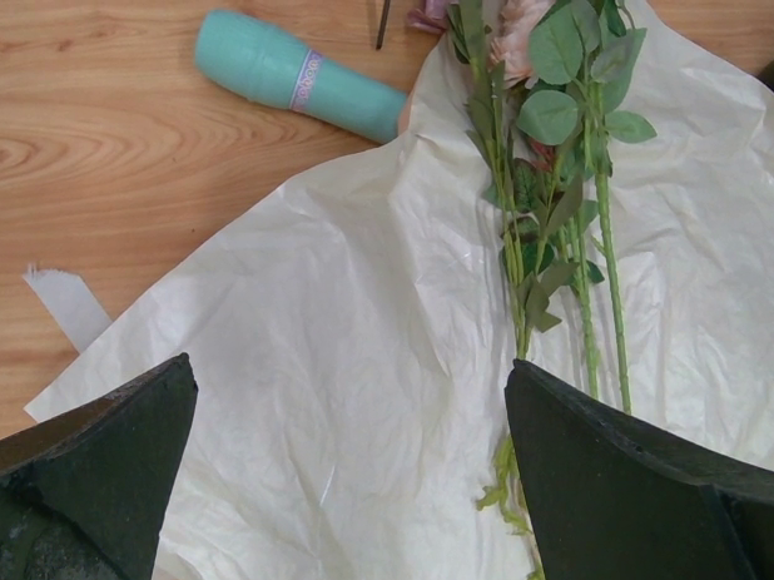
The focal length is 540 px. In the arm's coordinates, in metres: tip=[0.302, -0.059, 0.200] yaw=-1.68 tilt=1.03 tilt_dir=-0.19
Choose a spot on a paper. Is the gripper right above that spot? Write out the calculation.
Paper: at (332, 313)
Spot straight below the gripper: (310, 373)
Offset right in the picture ≈ 0.012 m
Offset up in the picture ≈ 0.032 m
Picture right, in the arm's axes = (cos(yaw), sin(yaw)) = (cos(-1.68), sin(-1.68)) = (-0.109, -0.994)
Picture up, in the arm's axes = (-sin(yaw), cos(yaw)) = (0.994, -0.109)
Move = offset right · picture right + offset up · picture up = 0.012 · (-0.109, -0.994) + 0.032 · (0.994, -0.109) = (0.031, -0.015) m
New position = tip + move = (0.302, -0.059) + (0.031, -0.015) = (0.333, -0.074) m
Length of the move = √(0.031² + (-0.015)²) = 0.034 m
Lined up (within 0.02 m)? 0.034 ≥ 0.02, so no
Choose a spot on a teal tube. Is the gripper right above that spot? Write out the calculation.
Teal tube: at (251, 56)
Spot straight below the gripper: (310, 373)
Offset right in the picture ≈ -0.039 m
Offset up in the picture ≈ 0.178 m
Picture right, in the arm's axes = (cos(yaw), sin(yaw)) = (cos(-1.68), sin(-1.68)) = (-0.109, -0.994)
Picture up, in the arm's axes = (-sin(yaw), cos(yaw)) = (0.994, -0.109)
Move = offset right · picture right + offset up · picture up = -0.039 · (-0.109, -0.994) + 0.178 · (0.994, -0.109) = (0.181, 0.019) m
New position = tip + move = (0.302, -0.059) + (0.181, 0.019) = (0.483, -0.040) m
Length of the move = √(0.181² + 0.019²) = 0.182 m
Lined up (within 0.02 m)? 0.182 ≥ 0.02, so no
